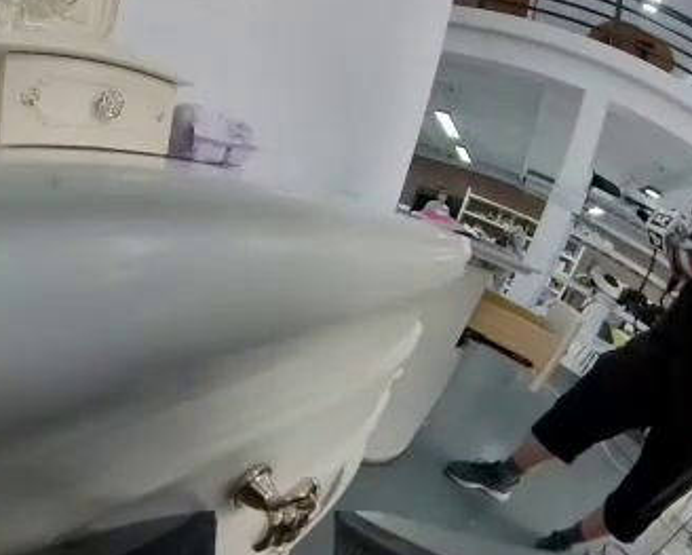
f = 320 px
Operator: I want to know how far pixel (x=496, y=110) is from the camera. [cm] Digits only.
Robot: 458.0
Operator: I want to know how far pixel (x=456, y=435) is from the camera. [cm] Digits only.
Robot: 133.7
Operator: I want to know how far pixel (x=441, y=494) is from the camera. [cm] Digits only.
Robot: 95.0
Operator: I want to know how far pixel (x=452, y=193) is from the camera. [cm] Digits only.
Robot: 706.1
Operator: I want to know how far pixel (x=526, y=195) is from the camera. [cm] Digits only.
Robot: 626.4
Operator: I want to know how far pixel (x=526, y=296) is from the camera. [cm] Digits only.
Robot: 318.6
